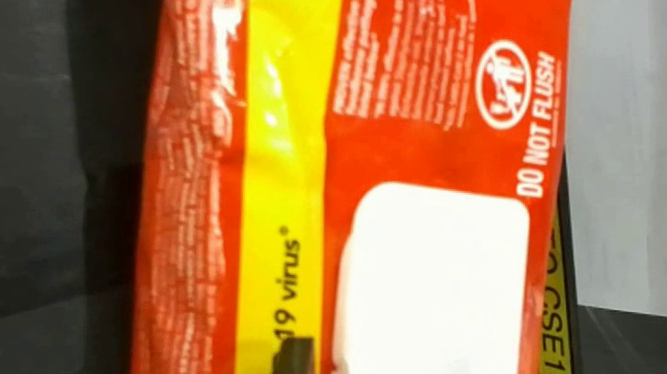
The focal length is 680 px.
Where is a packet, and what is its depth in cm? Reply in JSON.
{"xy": [354, 140], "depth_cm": 17.0}
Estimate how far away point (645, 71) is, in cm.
33.2
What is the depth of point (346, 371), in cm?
17.1
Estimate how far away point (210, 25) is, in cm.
15.0
